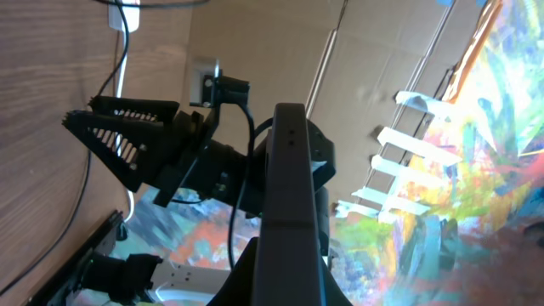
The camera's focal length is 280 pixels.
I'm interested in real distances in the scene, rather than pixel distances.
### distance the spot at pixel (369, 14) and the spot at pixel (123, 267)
90.5 cm.

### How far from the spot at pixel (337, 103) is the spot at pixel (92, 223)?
76.7 cm.

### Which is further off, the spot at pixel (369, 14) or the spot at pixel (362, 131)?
The spot at pixel (362, 131).

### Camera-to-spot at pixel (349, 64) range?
88.5 cm.

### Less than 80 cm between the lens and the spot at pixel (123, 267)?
Yes.

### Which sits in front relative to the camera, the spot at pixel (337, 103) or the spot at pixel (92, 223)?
The spot at pixel (92, 223).

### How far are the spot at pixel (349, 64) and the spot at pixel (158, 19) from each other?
57.1 cm.

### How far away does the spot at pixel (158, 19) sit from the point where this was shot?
62.3 cm.

